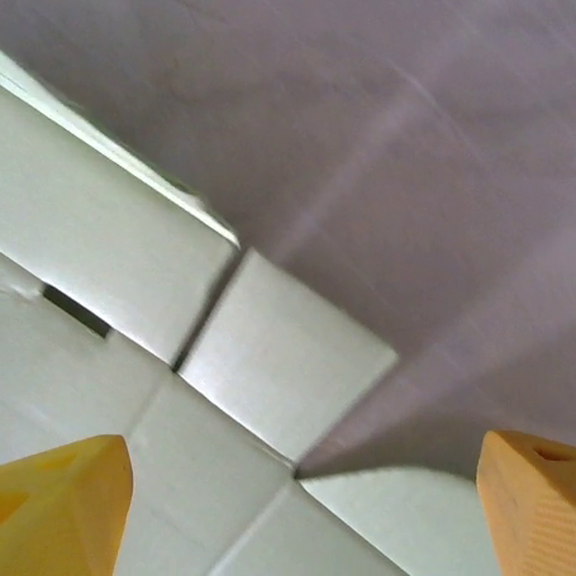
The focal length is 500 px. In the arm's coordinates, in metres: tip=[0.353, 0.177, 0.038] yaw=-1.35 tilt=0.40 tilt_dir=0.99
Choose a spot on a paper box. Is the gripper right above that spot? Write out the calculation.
Paper box: pixel (276, 361)
Spot straight below the gripper: (332, 404)
Gap right in the image ≈ -0.013 m
Gap up in the image ≈ 0.009 m
Image right, in the arm's axes = (cos(yaw), sin(yaw)) = (cos(-1.35), sin(-1.35)) = (0.219, -0.976)
Image up, in the arm's axes = (-sin(yaw), cos(yaw)) = (0.976, 0.219)
Move = gap right * image right + gap up * image up = -0.013 * (0.219, -0.976) + 0.009 * (0.976, 0.219) = (0.006, 0.015) m
Goal = tip + move = (0.353, 0.177) + (0.006, 0.015) = (0.359, 0.192) m
Length of the move = sqrt(0.006^2 + 0.015^2) = 0.016 m
Lined up (within 0.02 m)? 0.016 < 0.02, so yes
